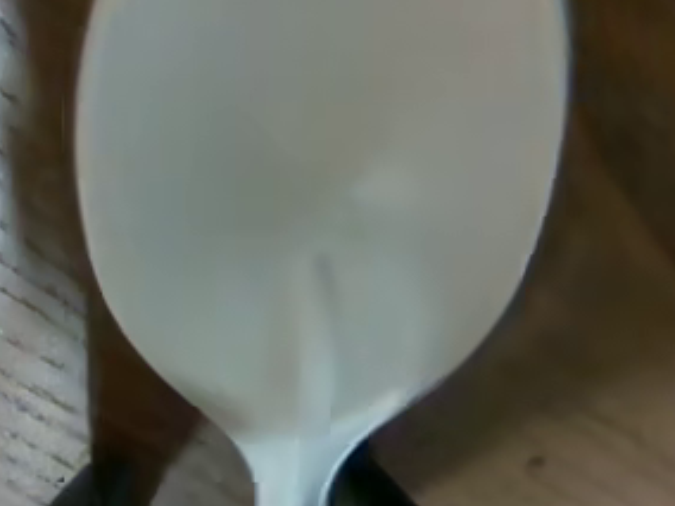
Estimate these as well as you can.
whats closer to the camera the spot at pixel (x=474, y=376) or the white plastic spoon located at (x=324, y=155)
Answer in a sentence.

I'd say the white plastic spoon located at (x=324, y=155).

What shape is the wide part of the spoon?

It is a rounded oval that narrows toward the handle.

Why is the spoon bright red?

The spoon isn't red; it is white.

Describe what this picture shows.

A close-up of a white spoon fills much of the view, with brown wood-like surfaces behind it and a pale, dark-streaked surface at the left edge.

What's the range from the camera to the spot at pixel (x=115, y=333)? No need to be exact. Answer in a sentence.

That's 0.08 m.

